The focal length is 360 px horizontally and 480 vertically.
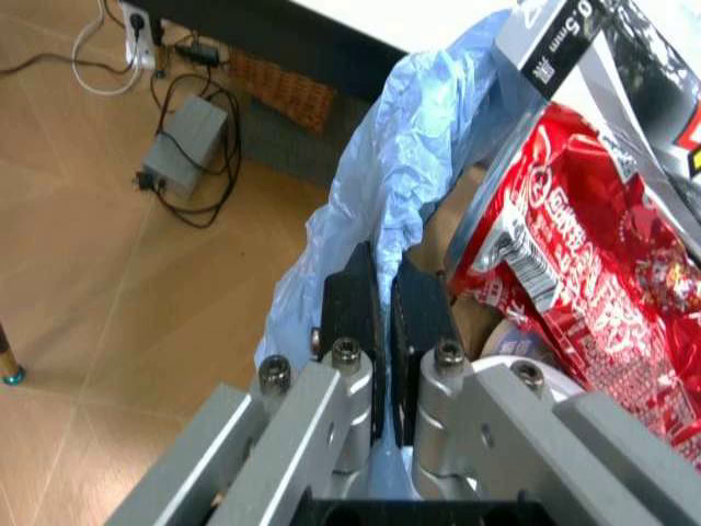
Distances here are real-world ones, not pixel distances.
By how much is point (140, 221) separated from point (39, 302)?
0.247 m

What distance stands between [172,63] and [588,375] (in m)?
1.326

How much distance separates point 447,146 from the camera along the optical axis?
0.106 metres

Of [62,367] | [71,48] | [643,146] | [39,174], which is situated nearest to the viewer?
[643,146]

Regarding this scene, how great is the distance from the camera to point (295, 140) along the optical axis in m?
1.042

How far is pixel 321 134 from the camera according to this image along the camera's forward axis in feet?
3.531

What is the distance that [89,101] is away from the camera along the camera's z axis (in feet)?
3.305

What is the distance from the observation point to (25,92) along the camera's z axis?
959 millimetres

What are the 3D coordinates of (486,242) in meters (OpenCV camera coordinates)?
(0.039, -0.005, 0.099)

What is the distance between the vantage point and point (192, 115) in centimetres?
103.0

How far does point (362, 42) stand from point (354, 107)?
1.025 meters

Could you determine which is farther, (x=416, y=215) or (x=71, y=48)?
(x=71, y=48)

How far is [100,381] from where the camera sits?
746mm

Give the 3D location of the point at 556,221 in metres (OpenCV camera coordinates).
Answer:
(0.059, -0.009, 0.100)

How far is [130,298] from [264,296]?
31.0 centimetres

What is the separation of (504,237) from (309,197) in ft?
3.398

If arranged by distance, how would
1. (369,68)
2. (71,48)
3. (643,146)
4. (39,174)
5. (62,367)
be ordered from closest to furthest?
1. (643,146)
2. (369,68)
3. (62,367)
4. (39,174)
5. (71,48)

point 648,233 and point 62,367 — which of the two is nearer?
point 648,233

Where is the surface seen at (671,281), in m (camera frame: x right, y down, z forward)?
(0.100, 0.004, 0.108)

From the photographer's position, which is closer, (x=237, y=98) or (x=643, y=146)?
(x=643, y=146)

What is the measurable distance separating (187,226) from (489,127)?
0.955 meters

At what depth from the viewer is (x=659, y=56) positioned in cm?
9.8

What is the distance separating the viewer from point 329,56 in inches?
7.98
